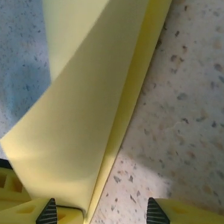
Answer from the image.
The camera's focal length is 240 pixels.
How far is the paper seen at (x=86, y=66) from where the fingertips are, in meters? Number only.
0.056
